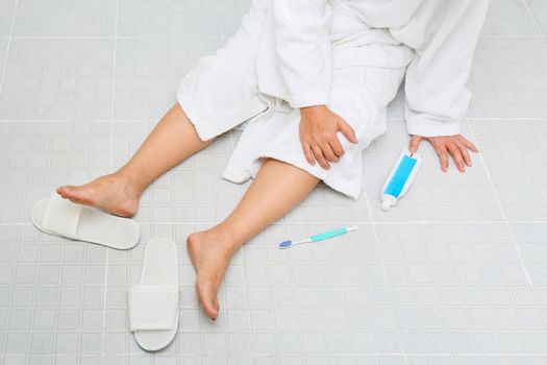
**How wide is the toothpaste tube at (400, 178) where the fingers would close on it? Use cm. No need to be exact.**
6cm

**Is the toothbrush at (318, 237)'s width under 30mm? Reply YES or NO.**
YES

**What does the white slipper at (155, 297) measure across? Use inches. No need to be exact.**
4in

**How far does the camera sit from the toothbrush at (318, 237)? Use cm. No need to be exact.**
241cm

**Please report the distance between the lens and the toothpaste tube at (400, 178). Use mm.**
2523mm

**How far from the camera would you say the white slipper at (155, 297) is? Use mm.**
2254mm

